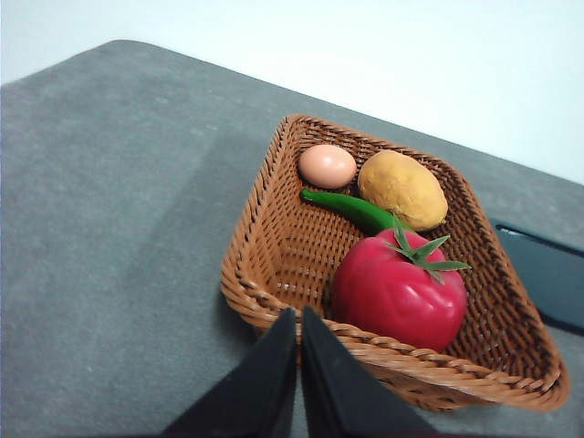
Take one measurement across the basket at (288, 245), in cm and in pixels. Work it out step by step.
True size ≈ 19.6 cm
Opposite edges: (246, 203), (547, 333)
Size in the image = √((547 − 246)² + (333 − 203)²) = 328 px
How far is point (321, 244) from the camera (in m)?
0.343
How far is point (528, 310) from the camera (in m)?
0.260
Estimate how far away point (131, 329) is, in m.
0.235
